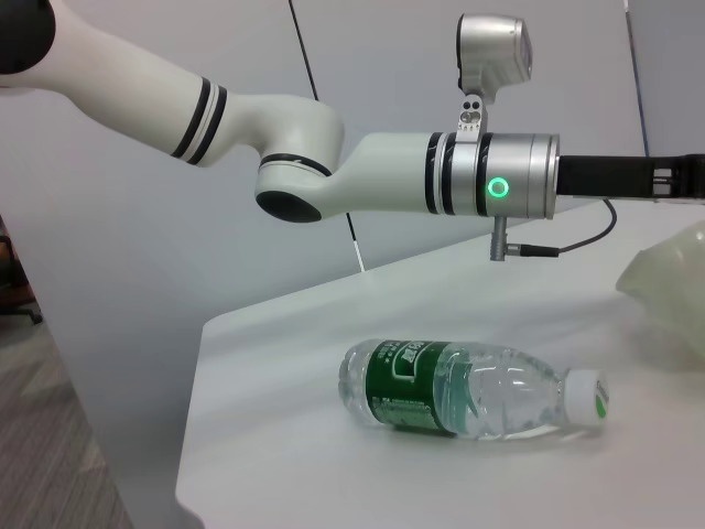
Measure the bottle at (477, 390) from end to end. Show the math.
Real size ≈ 18.1 cm
Endpoints: (339, 373), (607, 407)
Apparent size = sqrt((607 - 339)^2 + (407 - 373)^2) = 270 px
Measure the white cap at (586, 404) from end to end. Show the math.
Real size ≈ 3.2 cm
Endpoints: (586, 369), (586, 425)
Apparent size = 425 - 369 = 56 px
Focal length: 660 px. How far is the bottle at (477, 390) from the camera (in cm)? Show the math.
Depth = focal length * real size / apparent size = 660 * 18.1 / 270 = 44.2 cm
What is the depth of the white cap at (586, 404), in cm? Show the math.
Depth = focal length * real size / apparent size = 660 * 3.2 / 56 = 37.7 cm
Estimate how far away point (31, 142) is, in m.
0.773
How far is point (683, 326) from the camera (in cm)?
41.4
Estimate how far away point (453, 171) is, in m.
0.445
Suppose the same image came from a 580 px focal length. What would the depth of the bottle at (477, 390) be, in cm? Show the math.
Depth = focal length * real size / apparent size = 580 * 18.1 / 270 = 38.9 cm
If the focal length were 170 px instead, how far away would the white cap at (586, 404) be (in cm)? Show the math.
Depth = focal length * real size / apparent size = 170 * 3.2 / 56 = 9.7 cm
